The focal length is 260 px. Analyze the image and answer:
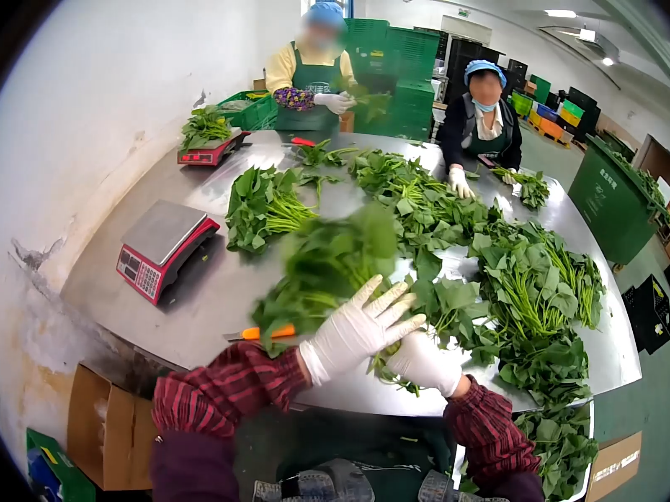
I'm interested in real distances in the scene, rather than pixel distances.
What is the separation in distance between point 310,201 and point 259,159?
0.46m

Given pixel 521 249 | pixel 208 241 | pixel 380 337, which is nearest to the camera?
pixel 380 337

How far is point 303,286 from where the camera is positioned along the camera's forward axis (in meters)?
0.34

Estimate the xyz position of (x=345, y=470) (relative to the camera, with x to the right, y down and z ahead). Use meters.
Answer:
(0.007, 0.297, 0.255)

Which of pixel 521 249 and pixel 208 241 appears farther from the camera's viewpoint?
pixel 208 241

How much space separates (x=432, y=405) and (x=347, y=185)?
78.6 cm

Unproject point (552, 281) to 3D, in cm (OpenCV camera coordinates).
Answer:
(63.0, 8.2, 54.8)

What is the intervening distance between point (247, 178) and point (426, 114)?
2.46 m

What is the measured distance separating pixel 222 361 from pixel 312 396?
0.26m

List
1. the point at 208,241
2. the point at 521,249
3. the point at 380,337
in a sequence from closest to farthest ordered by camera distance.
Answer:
1. the point at 380,337
2. the point at 521,249
3. the point at 208,241

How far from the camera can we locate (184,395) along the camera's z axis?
0.761ft

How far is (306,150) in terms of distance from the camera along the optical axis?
1.05 meters

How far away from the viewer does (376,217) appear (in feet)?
1.12

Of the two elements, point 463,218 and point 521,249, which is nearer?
point 521,249

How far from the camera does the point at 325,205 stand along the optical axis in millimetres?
897

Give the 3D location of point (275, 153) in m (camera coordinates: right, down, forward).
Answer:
(-0.311, -0.499, 1.230)

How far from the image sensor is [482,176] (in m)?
1.14

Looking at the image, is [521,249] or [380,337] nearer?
[380,337]

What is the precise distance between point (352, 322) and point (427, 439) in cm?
42.6

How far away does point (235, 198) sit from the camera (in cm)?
71.9

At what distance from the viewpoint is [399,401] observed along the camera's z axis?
469 millimetres

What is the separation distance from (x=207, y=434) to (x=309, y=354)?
174mm

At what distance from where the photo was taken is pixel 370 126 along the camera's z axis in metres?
2.57
